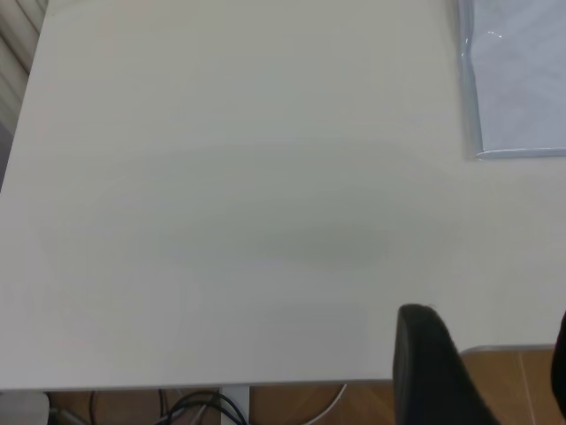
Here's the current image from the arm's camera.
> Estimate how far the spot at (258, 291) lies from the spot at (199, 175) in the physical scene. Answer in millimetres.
137 mm
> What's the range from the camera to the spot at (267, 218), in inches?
20.2 in
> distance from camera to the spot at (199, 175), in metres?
0.539 m
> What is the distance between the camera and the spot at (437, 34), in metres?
0.591 m
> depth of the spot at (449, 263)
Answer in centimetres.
48.3 cm
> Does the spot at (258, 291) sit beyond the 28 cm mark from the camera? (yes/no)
Yes
